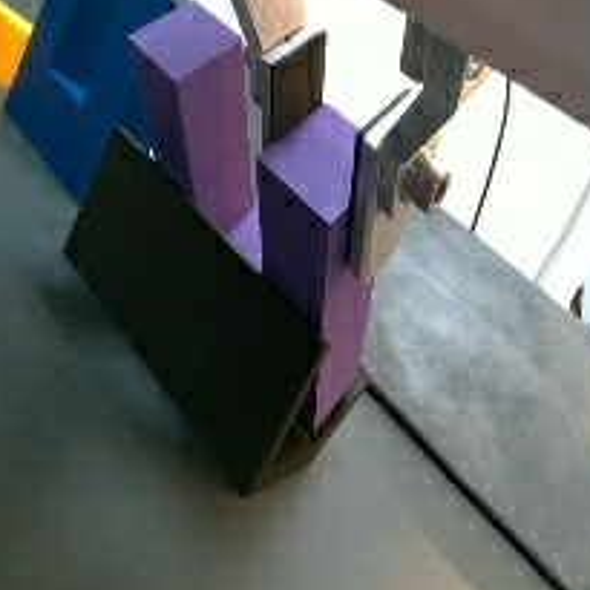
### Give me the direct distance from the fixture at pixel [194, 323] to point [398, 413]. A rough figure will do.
Somewhere around 238 mm.

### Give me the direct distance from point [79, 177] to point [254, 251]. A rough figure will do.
Somewhere around 123 mm.

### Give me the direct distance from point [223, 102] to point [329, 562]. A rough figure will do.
Somewhere around 131 mm.

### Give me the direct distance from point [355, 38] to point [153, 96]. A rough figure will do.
Somewhere around 660 mm.

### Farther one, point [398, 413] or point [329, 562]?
Point [398, 413] is the more distant one.

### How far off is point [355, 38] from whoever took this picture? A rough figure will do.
Looks like 750 mm.

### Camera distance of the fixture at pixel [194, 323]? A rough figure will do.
I'd estimate 166 mm.

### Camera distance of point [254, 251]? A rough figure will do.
Depth: 200 mm.

